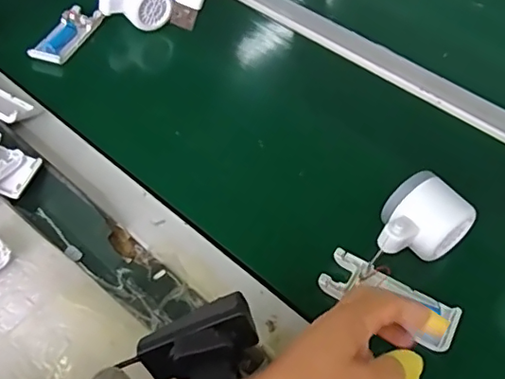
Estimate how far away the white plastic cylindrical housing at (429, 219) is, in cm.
43.2
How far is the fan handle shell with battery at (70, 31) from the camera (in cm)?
61.5
